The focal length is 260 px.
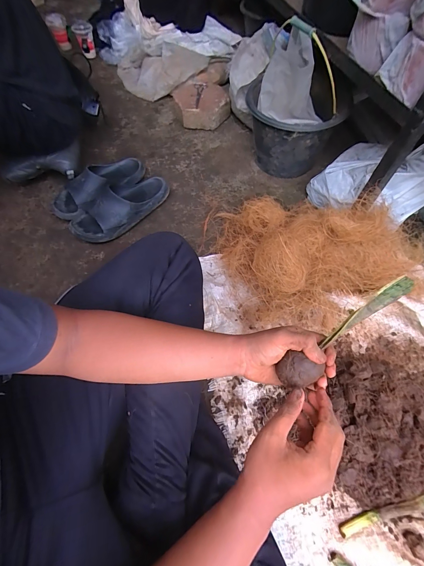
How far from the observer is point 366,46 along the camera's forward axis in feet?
1.684

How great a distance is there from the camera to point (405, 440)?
1.529ft

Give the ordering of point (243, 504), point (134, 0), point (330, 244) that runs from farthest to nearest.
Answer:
point (134, 0) > point (330, 244) > point (243, 504)

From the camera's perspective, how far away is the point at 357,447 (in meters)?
0.478

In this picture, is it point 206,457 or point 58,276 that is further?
point 58,276

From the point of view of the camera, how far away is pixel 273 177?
84.7cm

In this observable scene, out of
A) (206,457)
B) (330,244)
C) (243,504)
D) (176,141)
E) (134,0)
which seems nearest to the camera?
(243,504)

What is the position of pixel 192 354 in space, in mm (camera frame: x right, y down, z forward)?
(-28, 101, 369)

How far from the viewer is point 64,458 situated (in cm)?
35.6

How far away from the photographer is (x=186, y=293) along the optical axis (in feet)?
1.499

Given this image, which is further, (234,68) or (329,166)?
(234,68)

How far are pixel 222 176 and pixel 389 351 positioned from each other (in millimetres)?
676

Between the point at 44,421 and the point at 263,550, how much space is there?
0.348 metres

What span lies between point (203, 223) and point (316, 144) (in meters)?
0.382

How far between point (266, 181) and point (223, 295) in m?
0.439

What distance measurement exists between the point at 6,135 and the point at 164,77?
2.124 feet

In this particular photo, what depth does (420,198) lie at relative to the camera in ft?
2.079

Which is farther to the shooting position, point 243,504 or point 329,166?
point 329,166

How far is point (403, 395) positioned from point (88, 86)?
121.2 centimetres

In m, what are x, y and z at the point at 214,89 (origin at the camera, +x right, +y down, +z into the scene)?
(0.011, -0.718, 0.966)

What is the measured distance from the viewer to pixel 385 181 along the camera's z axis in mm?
555

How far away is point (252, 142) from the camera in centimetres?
92.1

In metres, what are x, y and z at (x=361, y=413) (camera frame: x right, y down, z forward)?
(0.273, 0.238, 0.475)
